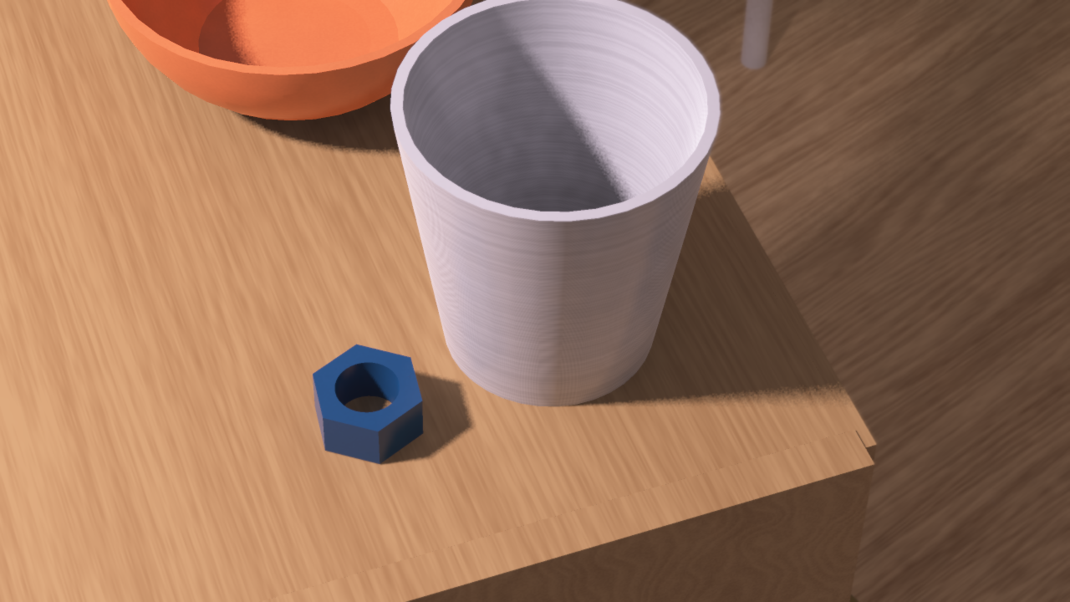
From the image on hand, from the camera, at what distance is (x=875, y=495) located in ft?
8.216

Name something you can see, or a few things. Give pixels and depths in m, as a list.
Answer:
- nut [368,380]: 0.677 m

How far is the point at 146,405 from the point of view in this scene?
2.226ft

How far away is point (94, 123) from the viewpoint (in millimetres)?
747

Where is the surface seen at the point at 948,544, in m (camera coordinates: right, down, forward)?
(0.390, 0.230, 2.467)

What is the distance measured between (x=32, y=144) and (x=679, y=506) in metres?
0.219

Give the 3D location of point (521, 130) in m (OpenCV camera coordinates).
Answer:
(-0.004, -0.045, 0.686)

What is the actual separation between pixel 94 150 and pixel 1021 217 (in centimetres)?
210.9

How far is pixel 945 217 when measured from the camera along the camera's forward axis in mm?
2748

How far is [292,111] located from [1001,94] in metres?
2.239

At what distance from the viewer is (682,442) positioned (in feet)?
2.208

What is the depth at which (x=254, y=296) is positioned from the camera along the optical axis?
2.310ft

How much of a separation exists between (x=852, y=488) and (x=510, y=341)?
0.097m

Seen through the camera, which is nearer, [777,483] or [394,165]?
[777,483]

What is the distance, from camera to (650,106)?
0.669 metres

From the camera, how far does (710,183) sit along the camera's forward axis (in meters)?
0.735

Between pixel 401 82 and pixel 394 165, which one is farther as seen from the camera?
pixel 394 165

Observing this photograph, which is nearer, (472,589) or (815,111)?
(472,589)
